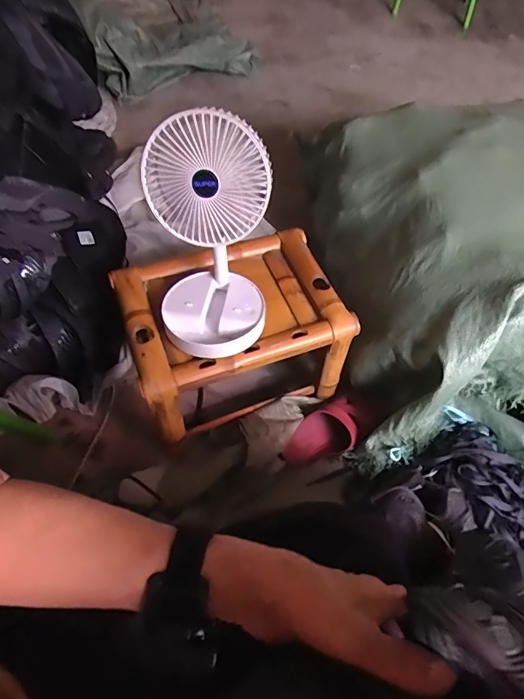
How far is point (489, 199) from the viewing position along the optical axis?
2.473ft

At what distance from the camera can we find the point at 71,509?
10.10 inches

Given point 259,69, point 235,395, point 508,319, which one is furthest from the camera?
point 259,69

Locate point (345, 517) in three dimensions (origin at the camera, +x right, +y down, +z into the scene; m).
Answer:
(0.075, 0.151, 0.393)

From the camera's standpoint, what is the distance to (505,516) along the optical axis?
0.670 meters

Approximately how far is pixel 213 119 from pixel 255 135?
2.19 inches

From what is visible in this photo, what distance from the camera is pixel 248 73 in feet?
6.043

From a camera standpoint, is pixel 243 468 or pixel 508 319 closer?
pixel 508 319

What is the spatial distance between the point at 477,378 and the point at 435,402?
7.59 inches

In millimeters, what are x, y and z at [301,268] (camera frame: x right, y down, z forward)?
(70, -145, 786)

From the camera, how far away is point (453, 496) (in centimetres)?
51.0

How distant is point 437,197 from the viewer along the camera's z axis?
30.55 inches

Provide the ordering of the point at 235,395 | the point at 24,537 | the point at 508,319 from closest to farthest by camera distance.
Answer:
1. the point at 24,537
2. the point at 508,319
3. the point at 235,395

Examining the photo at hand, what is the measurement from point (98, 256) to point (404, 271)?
1.885 feet

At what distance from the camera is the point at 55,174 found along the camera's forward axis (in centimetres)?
80.6

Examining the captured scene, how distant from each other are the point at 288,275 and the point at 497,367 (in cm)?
39.0

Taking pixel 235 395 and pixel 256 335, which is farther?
pixel 235 395

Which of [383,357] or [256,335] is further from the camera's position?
[383,357]

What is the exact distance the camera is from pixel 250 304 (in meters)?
0.702

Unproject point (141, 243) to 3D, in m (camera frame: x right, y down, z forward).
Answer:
(-0.299, -0.263, 1.090)

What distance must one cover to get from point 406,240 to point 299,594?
66.0 cm

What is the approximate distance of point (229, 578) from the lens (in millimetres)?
259

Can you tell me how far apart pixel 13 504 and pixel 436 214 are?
2.469 feet
